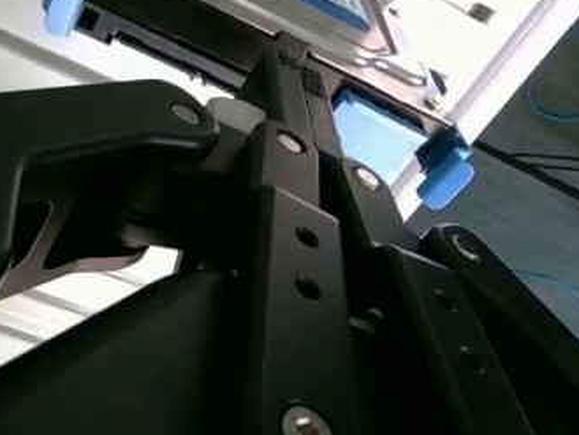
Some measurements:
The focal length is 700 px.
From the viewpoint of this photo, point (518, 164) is 123.8 centimetres away.
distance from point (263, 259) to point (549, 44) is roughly 30.4 centimetres
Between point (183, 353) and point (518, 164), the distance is 123.5 centimetres.
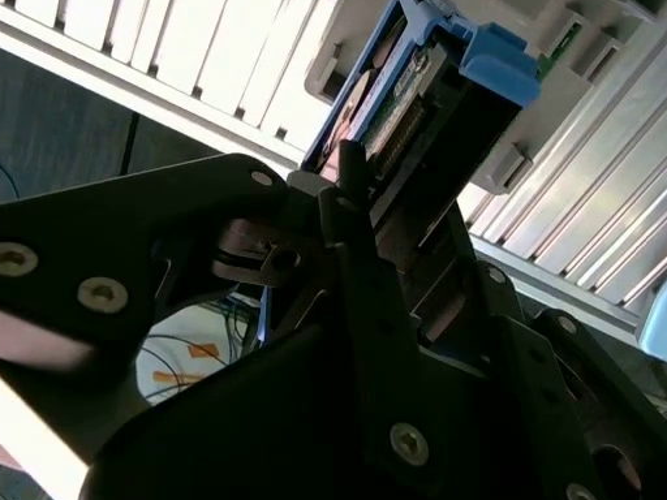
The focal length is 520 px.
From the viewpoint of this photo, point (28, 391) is 6.9 centimetres away.
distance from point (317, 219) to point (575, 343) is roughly 6.5 centimetres
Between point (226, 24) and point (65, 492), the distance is 40.7 centimetres.
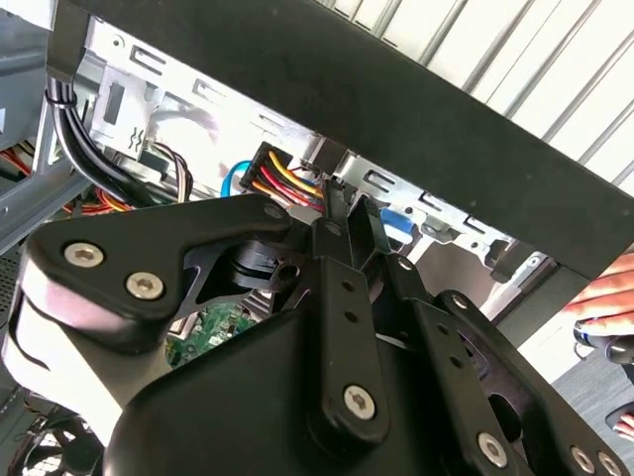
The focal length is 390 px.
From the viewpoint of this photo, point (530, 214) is 14.9 centimetres away.
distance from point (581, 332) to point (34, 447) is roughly 51.4 centimetres
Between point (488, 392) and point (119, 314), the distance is 9.3 centimetres.
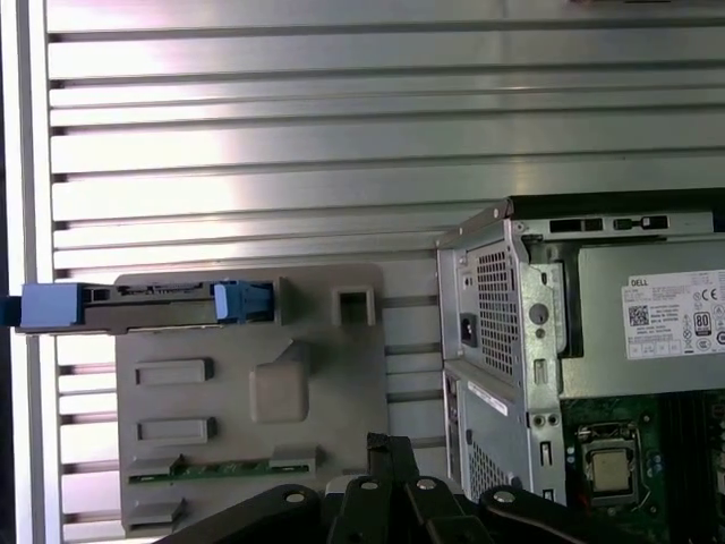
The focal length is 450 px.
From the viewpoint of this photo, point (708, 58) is 40.1 centimetres away.
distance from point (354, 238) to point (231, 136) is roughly 13.4 centimetres
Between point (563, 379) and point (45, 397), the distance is 38.7 centimetres.
